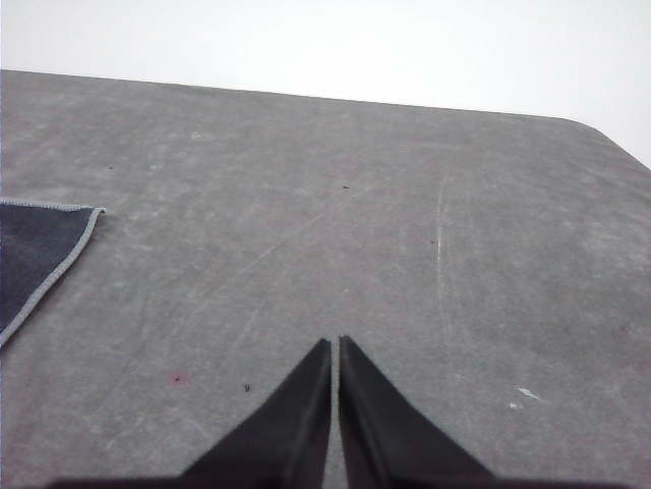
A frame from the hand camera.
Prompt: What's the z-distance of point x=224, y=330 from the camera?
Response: ~27.9cm.

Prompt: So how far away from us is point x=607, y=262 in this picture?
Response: ~38.2cm.

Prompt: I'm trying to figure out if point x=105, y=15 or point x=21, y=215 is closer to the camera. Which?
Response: Point x=21, y=215.

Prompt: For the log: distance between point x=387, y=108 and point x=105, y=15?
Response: ~41.0cm.

